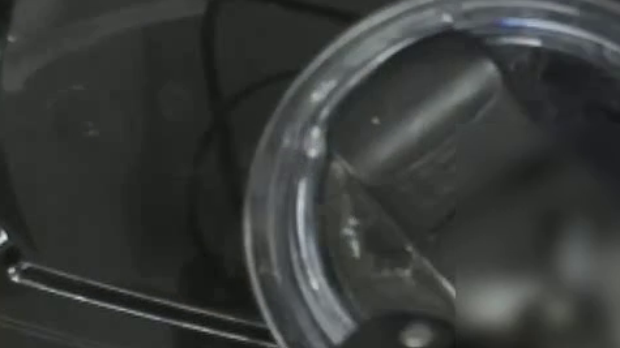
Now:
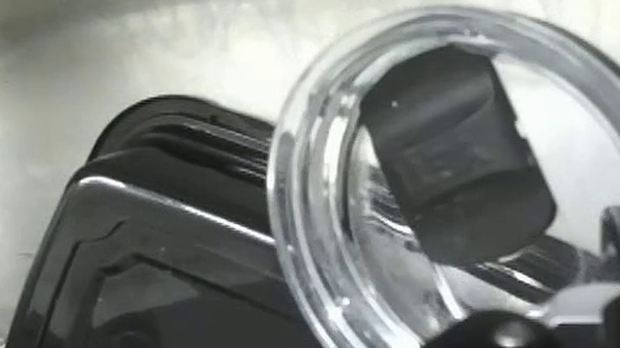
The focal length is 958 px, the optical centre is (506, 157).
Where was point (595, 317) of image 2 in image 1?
moved
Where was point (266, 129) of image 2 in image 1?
out of view
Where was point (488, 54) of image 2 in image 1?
moved
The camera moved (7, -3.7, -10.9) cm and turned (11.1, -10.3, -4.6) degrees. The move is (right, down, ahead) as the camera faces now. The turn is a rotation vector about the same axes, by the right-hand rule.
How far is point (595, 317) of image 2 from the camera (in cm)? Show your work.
In image 1: it moved, so can't triangulate
Estimated depth ≈ 13.7 cm
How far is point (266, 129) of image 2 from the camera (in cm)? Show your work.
In image 1: out of view, so can't triangulate
Estimated depth ≈ 32.9 cm
